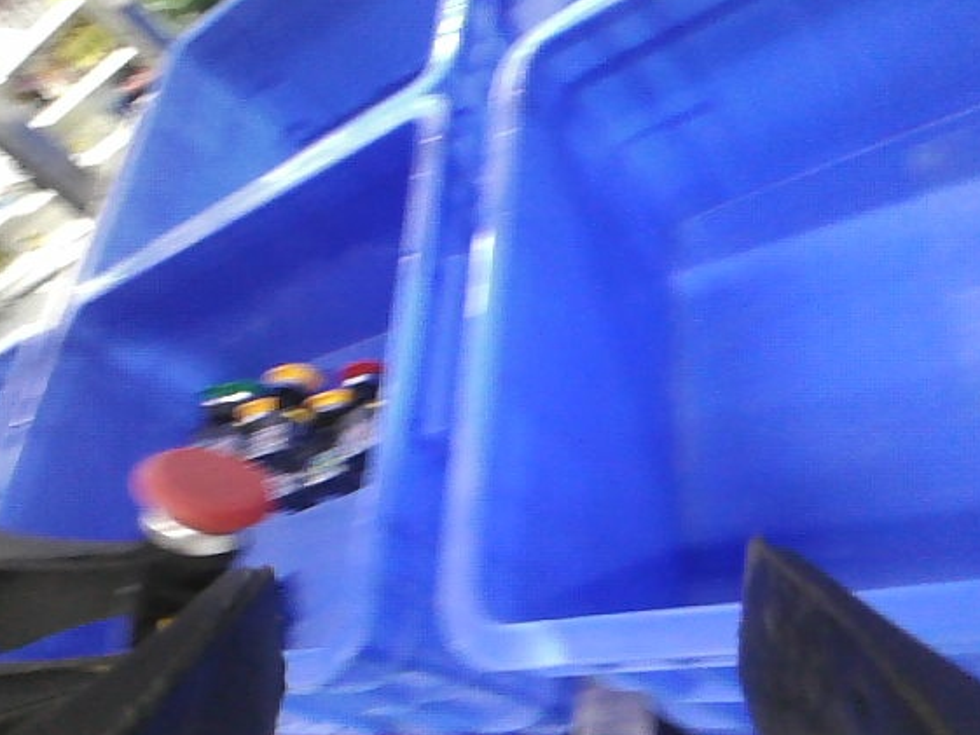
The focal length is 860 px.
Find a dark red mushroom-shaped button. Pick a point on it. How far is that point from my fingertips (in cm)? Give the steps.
Where the fingertips would meet: pixel (514, 621), depth ≈ 11.7 cm
Dark red mushroom-shaped button: pixel (208, 491), depth ≈ 24.3 cm
Forward = object depth - fingertip depth = 24.3 - 11.7 = 12.6 cm
Right of the fingertips ≈ -8.3 cm
Down from the fingertips ≈ -0.2 cm
Total distance = √(forward² + right² + down²) = √(12.6² + (-8.3)² + (-0.2)²) = 15.1 cm
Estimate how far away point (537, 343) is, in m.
0.382
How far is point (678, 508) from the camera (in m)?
0.446
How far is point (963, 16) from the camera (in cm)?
40.4
